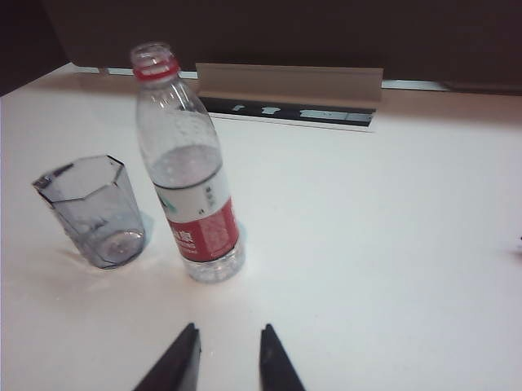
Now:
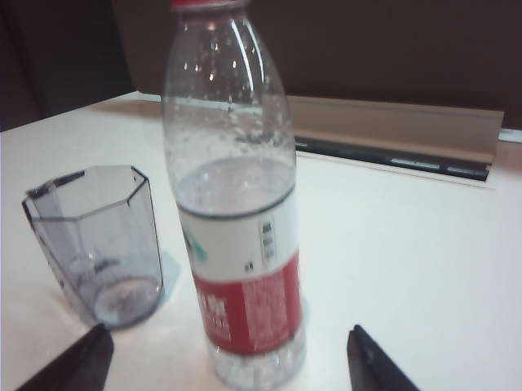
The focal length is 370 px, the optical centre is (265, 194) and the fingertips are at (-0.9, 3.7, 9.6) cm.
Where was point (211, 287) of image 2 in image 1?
[181, 226]
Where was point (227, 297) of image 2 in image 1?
[191, 230]
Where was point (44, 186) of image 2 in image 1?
[44, 177]
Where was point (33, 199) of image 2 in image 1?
[42, 188]
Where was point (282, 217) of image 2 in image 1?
[217, 182]
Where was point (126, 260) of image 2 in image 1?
[116, 220]
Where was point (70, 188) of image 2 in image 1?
[66, 177]
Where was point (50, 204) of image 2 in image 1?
[54, 190]
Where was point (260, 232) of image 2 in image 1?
[205, 192]
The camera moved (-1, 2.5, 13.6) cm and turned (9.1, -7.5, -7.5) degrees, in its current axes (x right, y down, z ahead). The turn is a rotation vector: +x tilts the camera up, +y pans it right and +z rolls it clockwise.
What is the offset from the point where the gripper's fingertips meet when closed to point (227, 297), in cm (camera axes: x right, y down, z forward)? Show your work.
In image 1: (191, 230)
Lens distortion: small
With the camera's turn undone = (191, 230) rotated by (-9.1, 7.5, 7.5) degrees = (231, 282)
Shift in y = 282 - 297 = -15 px
Pixels from centre = 282 - 194 = 88 px
Depth = (focal length * move down - pixels from centre * move ahead) / shift = (370 * 2.5 - 88 * 13.6) / (-15) = (925 - 1196.8) / (-15) = -271.8 / (-15) = 18.1 cm
Right of the camera = (x - centre x) * depth / focal length = (227 - 265) * 18.1 / 370 = -1.9 cm
Down from the camera = (y - centre y) * depth / focal length = (297 - 194) * 18.1 / 370 = 5.0 cm
From the fingertips = (right, down, depth) - fingertips = (-1.9, 5.0, 18.1) - (-0.9, 3.7, 9.6) = (-1.0, 1.3, 8.5) cm
Is that point where the fingertips would close? no
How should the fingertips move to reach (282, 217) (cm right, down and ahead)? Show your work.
In image 1: (217, 182)
Lens distortion: small, but the point shifts too little to triangulate reliably
Depth by eye: about 17.4 cm
Right of the camera = (x - centre x) * depth / focal length = (282 - 265) * 17.4 / 370 = 0.8 cm
Down from the camera = (y - centre y) * depth / focal length = (217 - 194) * 17.4 / 370 = 1.1 cm
From the fingertips = (right, down, depth) - fingertips = (0.8, 1.1, 17.4) - (-0.9, 3.7, 9.6) = (1.7, -2.6, 7.8) cm
Is that point where the fingertips would close? no
